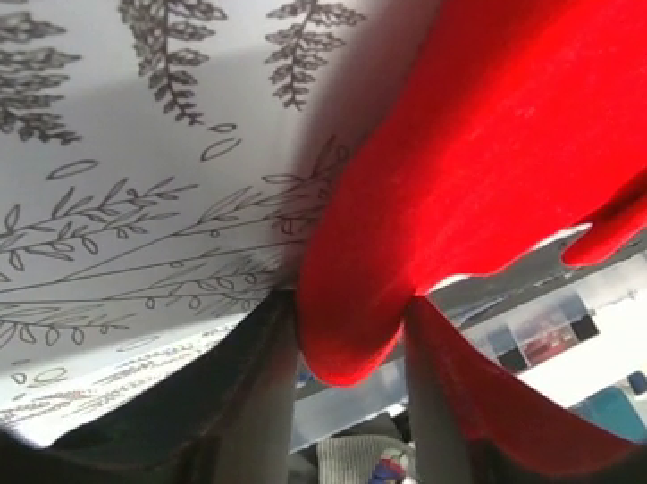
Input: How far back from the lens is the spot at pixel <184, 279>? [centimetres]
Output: Estimated at 11.7 cm.
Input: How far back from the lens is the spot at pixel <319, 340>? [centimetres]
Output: Estimated at 13.6 cm.
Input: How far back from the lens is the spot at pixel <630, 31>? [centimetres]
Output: Estimated at 8.4 cm.
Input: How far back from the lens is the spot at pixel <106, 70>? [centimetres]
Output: Estimated at 6.1 cm.
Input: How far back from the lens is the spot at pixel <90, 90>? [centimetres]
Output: Estimated at 6.3 cm.
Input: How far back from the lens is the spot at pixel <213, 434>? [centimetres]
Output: Estimated at 7.3 cm.
